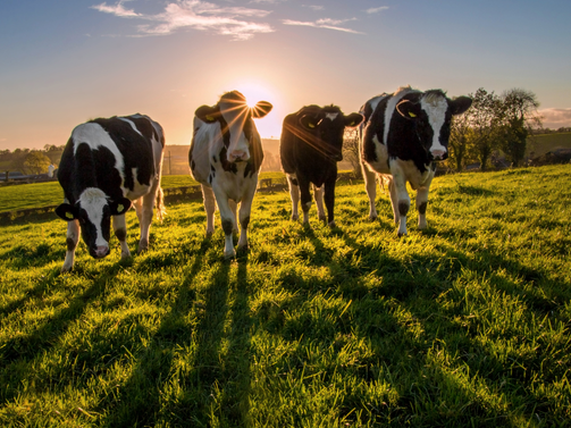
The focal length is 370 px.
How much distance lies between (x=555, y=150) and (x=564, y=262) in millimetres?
35411

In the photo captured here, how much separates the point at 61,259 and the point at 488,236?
7300 millimetres

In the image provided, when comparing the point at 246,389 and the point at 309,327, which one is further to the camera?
the point at 309,327

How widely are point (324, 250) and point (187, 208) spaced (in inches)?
329

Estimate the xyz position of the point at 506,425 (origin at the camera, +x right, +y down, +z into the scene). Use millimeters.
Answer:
(1277, 1227, 2252)

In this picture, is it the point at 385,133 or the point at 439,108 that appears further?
the point at 385,133

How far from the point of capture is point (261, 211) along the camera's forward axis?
32.4ft

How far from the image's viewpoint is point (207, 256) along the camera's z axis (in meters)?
5.74

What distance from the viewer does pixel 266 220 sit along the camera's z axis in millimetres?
8345

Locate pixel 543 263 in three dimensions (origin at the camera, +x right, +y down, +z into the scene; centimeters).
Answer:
(309, 60, 473)

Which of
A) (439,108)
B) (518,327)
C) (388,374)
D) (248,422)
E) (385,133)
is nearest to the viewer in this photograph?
(248,422)

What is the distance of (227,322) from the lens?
11.5ft

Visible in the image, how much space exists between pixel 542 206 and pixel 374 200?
11.6ft

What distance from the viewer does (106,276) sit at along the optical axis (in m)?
4.95

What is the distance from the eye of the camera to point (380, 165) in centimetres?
715

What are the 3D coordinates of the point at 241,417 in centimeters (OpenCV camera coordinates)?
(-28, 127, 227)

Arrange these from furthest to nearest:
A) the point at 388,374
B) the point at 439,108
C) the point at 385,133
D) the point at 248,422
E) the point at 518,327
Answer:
1. the point at 385,133
2. the point at 439,108
3. the point at 518,327
4. the point at 388,374
5. the point at 248,422

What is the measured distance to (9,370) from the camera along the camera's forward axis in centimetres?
280

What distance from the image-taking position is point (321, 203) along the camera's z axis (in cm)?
802

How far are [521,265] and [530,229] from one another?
83.3 inches

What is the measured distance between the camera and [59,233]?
9214 millimetres

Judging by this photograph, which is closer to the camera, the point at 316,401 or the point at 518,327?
the point at 316,401

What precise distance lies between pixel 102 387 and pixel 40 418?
1.35 feet
